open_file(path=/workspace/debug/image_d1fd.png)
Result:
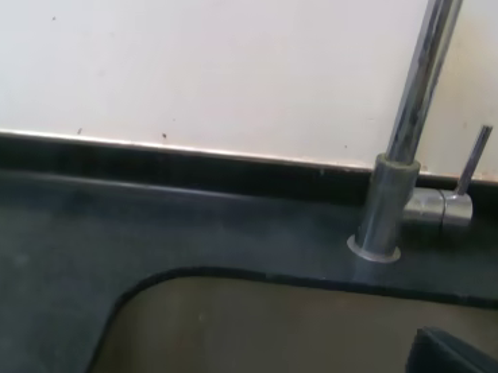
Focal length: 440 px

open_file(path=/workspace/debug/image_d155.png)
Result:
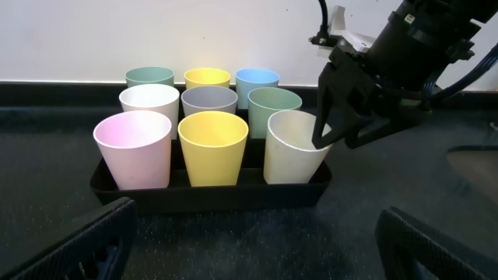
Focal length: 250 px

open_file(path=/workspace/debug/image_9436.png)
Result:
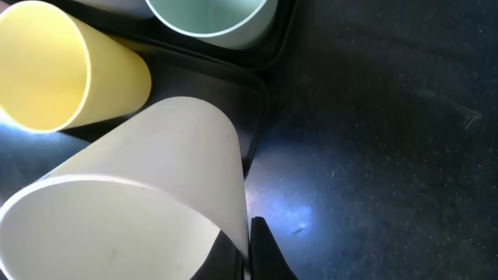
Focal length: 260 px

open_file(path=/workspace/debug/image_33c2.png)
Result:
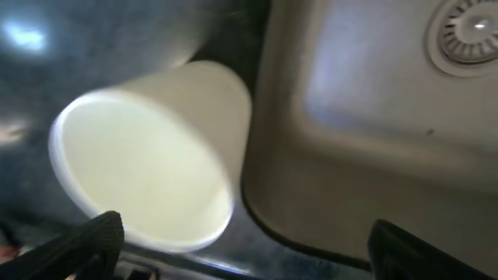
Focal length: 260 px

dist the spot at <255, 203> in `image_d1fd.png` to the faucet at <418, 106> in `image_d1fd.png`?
19.7 cm.
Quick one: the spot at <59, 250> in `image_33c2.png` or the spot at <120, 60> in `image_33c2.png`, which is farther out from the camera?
The spot at <120, 60> in `image_33c2.png`.
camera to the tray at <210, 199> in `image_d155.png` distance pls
28.8 cm.
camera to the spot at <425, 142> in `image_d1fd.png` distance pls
51.6 cm.
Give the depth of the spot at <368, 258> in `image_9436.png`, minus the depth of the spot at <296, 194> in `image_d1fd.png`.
-30.0 cm.
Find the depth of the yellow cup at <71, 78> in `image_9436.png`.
18.0 cm.
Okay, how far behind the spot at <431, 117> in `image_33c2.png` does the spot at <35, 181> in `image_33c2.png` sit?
12.0 cm.
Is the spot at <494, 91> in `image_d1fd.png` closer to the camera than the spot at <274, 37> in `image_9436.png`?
No.
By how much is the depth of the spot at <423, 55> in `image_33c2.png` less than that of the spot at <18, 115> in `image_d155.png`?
32.4 cm.
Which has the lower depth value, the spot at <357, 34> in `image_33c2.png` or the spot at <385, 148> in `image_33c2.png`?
The spot at <357, 34> in `image_33c2.png`.
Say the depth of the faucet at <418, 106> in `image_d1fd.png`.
37.2 cm.
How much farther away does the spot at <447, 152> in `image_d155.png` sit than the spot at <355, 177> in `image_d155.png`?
8.2 cm.
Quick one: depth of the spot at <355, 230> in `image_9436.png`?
21.1 cm.
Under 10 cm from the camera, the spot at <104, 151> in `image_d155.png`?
No.
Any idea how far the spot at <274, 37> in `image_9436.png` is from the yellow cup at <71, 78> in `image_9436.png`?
15.3 cm.
